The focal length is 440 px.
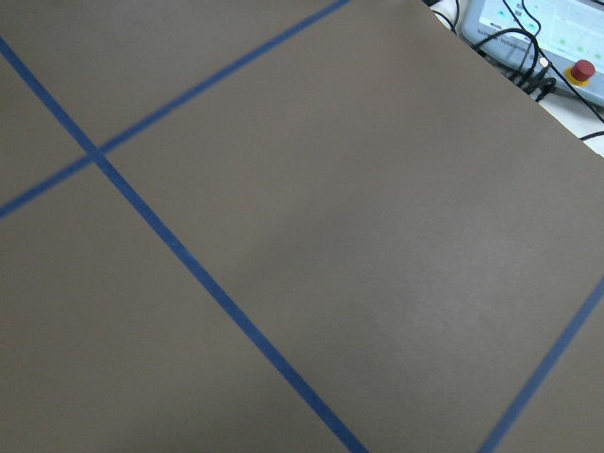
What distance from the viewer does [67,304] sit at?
0.332 m

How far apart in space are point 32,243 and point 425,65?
1.386 feet

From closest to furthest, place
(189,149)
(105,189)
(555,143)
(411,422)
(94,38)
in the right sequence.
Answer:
(411,422) → (105,189) → (189,149) → (94,38) → (555,143)

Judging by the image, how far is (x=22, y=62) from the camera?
16.07 inches

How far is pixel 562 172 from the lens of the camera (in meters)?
0.455

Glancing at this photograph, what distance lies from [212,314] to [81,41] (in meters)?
0.303

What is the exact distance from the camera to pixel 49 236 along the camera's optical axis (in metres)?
0.350

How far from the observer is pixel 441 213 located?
41.4cm

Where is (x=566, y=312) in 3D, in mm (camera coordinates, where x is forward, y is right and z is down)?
(393, 238, 79)

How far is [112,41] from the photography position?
0.434 m

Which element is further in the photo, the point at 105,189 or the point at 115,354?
the point at 105,189

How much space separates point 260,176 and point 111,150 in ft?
0.438

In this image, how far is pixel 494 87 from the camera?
488 millimetres

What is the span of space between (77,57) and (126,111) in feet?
0.262

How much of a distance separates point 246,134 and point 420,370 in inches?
10.23

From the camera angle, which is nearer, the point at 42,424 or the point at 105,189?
the point at 42,424

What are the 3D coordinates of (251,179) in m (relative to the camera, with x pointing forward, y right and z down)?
(0.397, -0.047, -0.041)

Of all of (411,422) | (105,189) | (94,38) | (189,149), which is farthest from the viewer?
(94,38)

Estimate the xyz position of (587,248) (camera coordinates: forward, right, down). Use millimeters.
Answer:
(423, 276, 23)

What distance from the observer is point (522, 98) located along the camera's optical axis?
487 mm

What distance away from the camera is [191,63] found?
43.7cm

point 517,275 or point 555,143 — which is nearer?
point 517,275

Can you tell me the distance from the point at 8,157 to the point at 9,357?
0.552 ft
